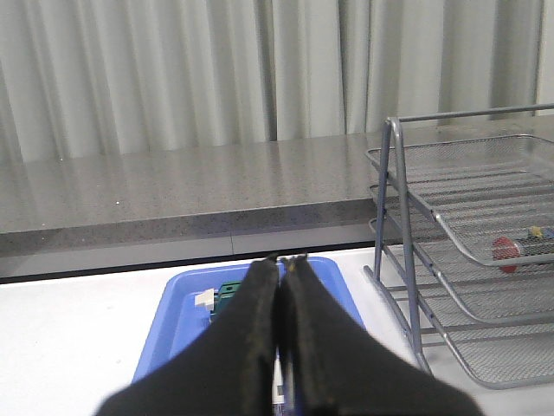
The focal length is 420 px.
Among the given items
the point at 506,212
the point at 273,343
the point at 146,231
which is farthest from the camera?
the point at 146,231

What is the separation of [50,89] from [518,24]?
1341 mm

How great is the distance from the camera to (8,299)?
0.70 metres

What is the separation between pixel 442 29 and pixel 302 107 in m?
0.44

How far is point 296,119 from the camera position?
1275 millimetres

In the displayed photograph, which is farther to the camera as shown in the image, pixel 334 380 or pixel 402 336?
pixel 402 336

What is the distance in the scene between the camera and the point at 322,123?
126.1 centimetres

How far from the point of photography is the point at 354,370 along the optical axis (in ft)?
0.21

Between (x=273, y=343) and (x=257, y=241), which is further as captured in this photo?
(x=257, y=241)

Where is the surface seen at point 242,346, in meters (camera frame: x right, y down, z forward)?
(-0.006, 0.027, 0.074)

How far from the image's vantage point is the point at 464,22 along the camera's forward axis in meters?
1.23

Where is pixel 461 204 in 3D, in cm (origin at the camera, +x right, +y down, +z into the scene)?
(22.9, 2.0, 53.0)

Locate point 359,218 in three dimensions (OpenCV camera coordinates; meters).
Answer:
(0.145, 0.053, 0.753)

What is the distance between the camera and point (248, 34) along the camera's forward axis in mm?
1161

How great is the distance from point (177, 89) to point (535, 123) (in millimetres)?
1000

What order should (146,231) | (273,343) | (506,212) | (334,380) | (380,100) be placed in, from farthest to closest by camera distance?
(380,100)
(146,231)
(506,212)
(273,343)
(334,380)

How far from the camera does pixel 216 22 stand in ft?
3.79

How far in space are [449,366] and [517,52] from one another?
1078 mm

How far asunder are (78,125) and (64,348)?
82.8 centimetres

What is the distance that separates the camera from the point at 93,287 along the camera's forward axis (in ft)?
2.35

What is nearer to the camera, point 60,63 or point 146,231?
point 146,231

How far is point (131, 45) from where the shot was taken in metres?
1.19

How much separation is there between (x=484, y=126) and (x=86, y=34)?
44.72 inches
